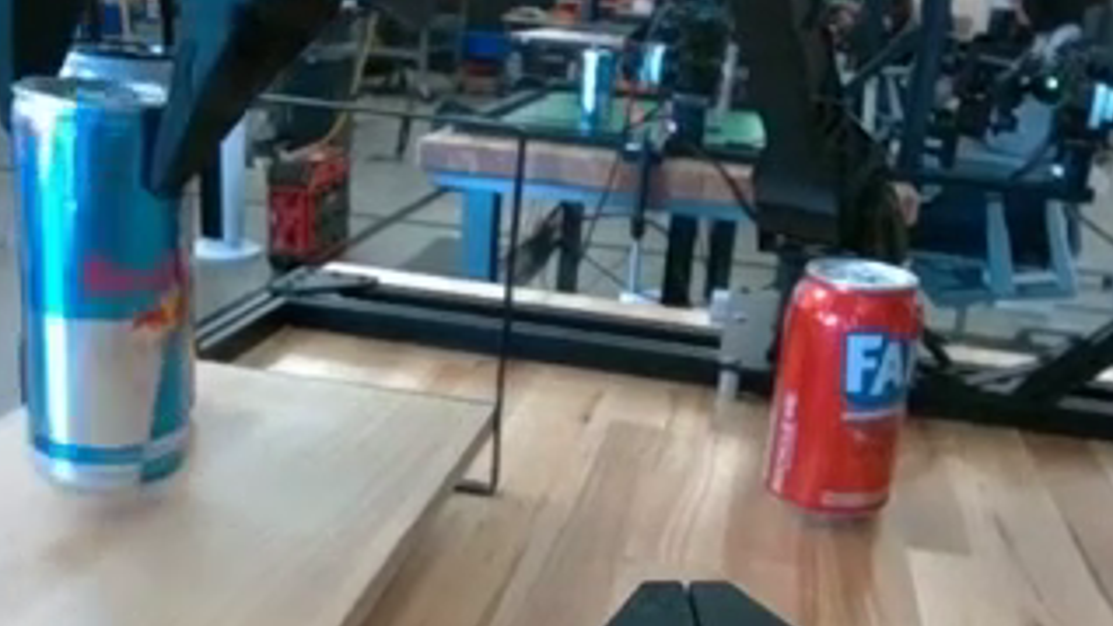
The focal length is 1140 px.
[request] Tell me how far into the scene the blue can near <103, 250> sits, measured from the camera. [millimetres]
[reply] 368 millimetres
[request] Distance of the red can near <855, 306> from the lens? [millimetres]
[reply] 536 millimetres
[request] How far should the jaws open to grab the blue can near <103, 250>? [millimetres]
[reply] 53 millimetres
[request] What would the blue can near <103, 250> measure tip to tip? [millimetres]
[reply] 146 millimetres
